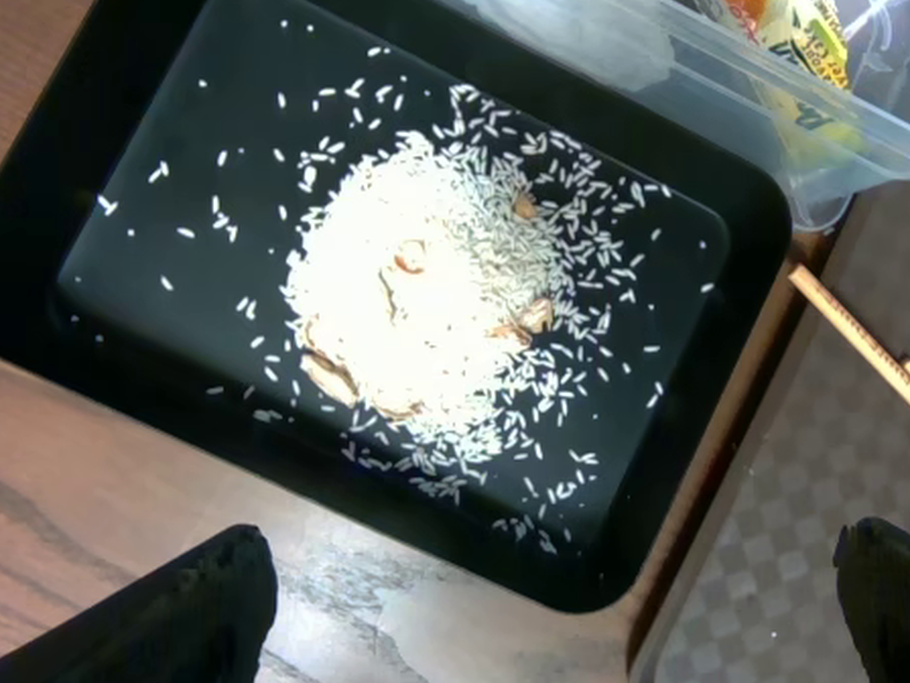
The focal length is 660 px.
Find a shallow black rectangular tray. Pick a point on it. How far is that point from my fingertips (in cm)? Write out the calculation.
Where the fingertips would meet: at (544, 558), depth ≈ 9.5 cm
Shallow black rectangular tray: at (7, 301), depth ≈ 24.9 cm
Forward = object depth - fingertip depth = 24.9 - 9.5 = 15.4 cm
Right of the fingertips ≈ -20.7 cm
Down from the fingertips ≈ -4.2 cm
Distance = √(forward² + right² + down²) = √(15.4² + (-20.7)² + (-4.2)²) = 26.1 cm
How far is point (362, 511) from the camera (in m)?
0.26
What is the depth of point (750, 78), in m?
0.21
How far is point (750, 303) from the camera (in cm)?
26.9
